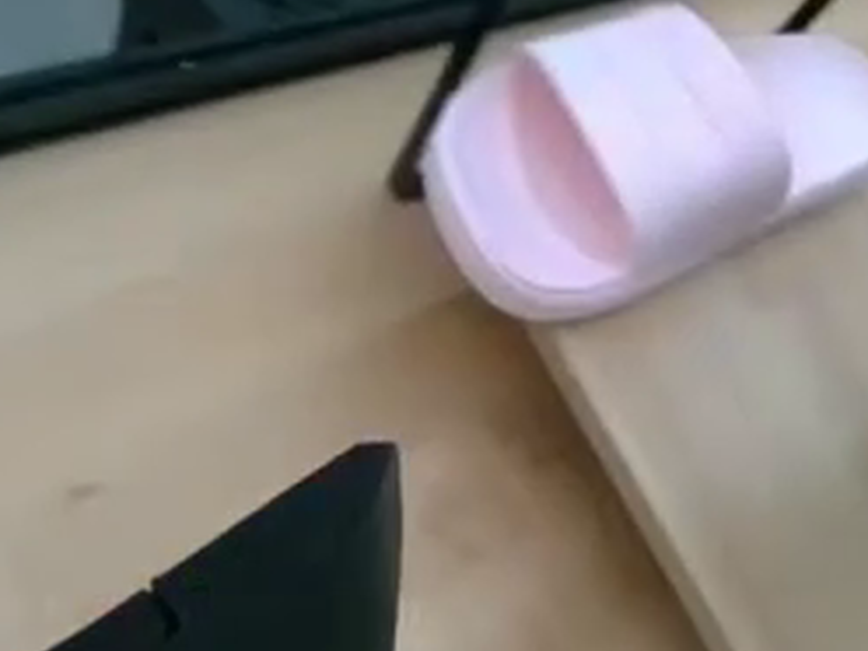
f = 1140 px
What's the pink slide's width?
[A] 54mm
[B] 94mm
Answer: [B] 94mm
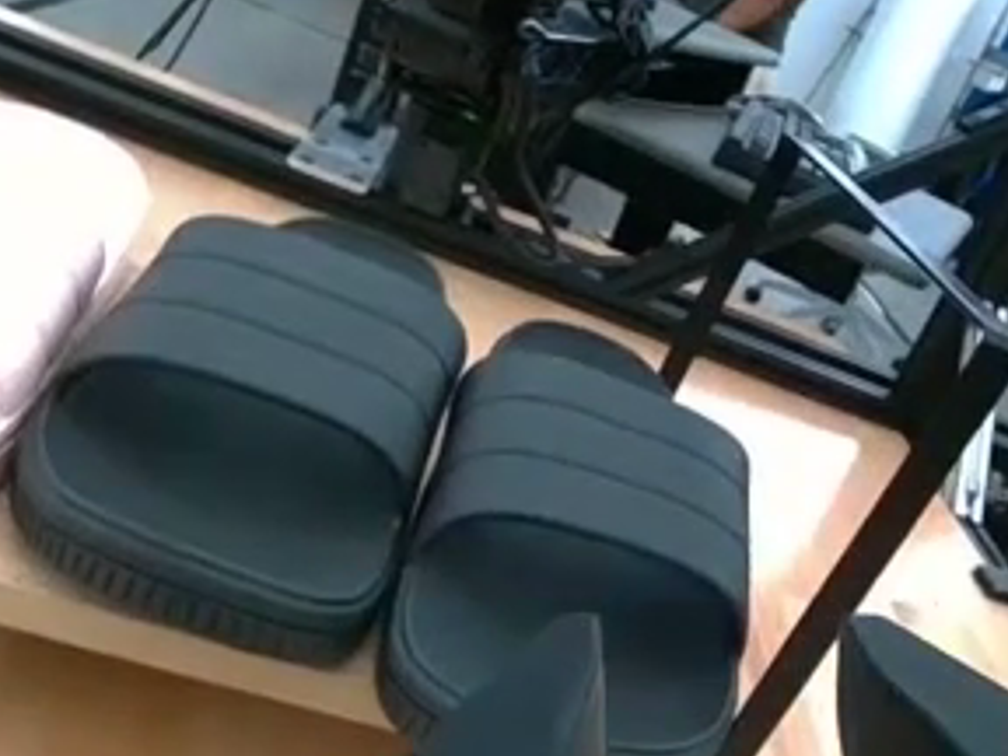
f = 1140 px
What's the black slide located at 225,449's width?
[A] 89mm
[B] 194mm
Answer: [A] 89mm
